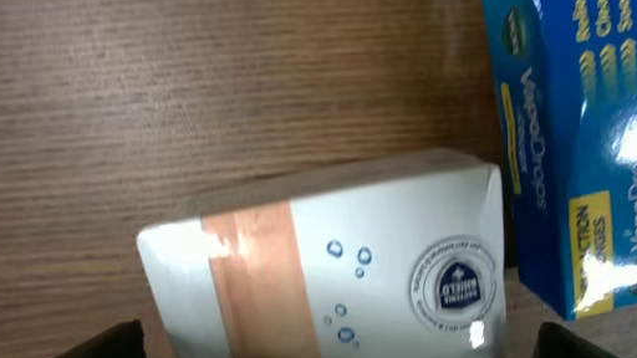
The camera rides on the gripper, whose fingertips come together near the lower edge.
(1) For alignment with the box near [616, 54], how should the TCP move sideways and vertically in the tool frame? Answer in inches. Count right and down as positive.
Solution: (2.4, -2.4)
(2) How much reach is still needed along the approach axis to get level with the box near [616, 54]? Answer in inches.
Solution: 1.0
